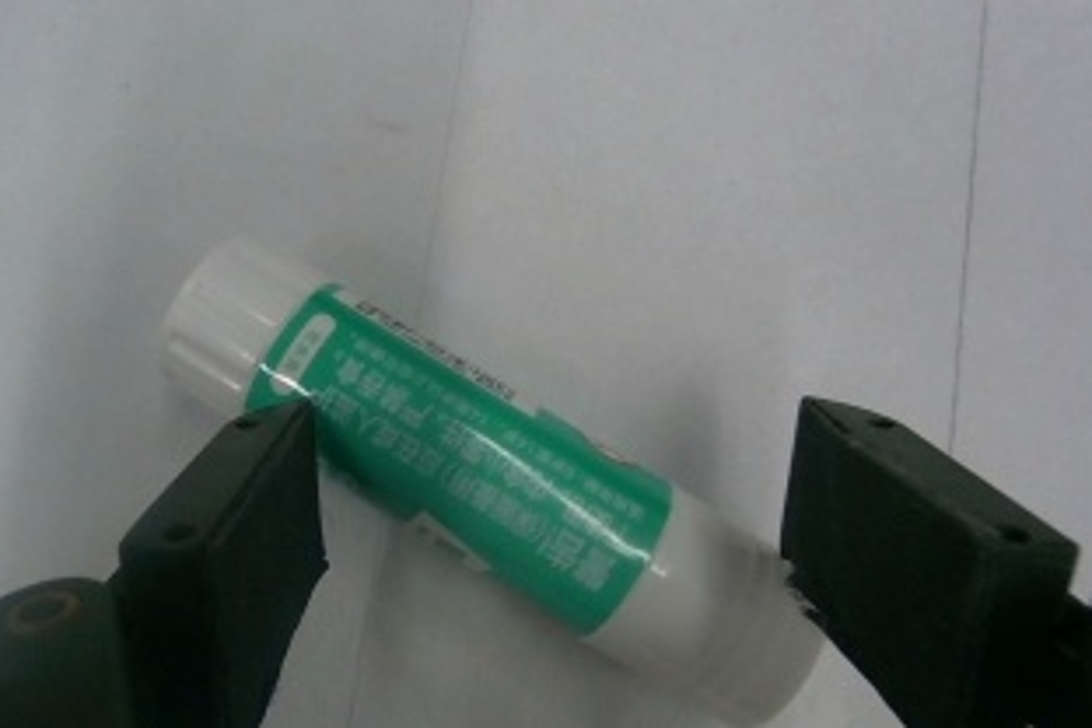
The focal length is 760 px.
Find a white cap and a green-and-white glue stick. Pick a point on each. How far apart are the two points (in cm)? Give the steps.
White cap: pixel (246, 288), depth ≈ 10.3 cm
Green-and-white glue stick: pixel (463, 456), depth ≈ 9.9 cm
Gap in the image plane ≈ 3.7 cm
Depth gap = 10.3 - 9.9 = 0.4 cm
Straight-line distance = √(gap in the image plane² + depth gap²) = √(3.7² + 0.4²) = 3.7 cm
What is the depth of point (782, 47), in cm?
13.5
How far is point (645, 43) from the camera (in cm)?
13.4
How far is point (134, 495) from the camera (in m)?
0.12
